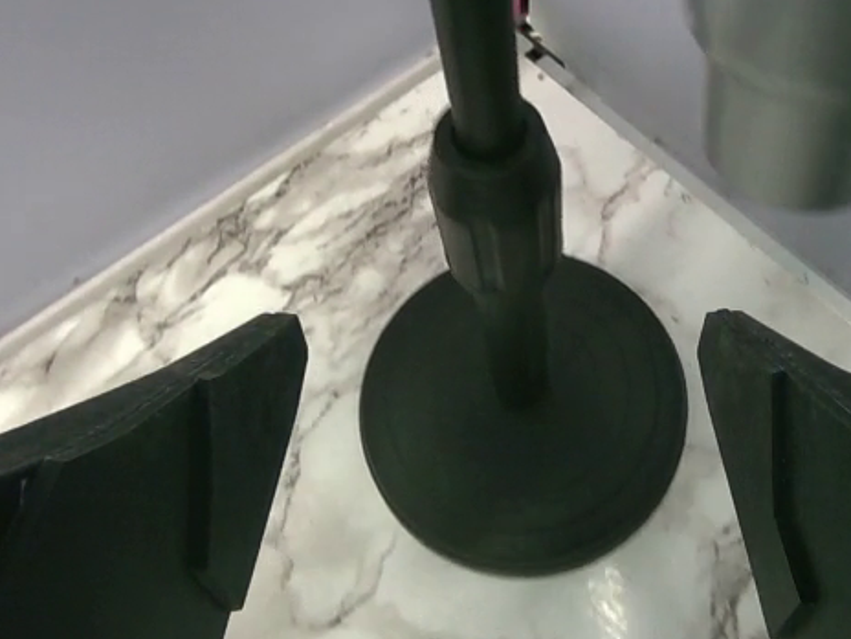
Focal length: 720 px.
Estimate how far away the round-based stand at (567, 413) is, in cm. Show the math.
Actual span ≈ 10.8 cm
Edges: (362, 441), (685, 398)
Apparent span = √((685 − 362)² + (441 − 398)²) = 326 px
Depth = focal length × actual span / apparent span = 720 × 10.8 / 326 = 23.9 cm
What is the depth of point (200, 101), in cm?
27.2
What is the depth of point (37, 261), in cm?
26.7
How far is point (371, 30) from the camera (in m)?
0.31
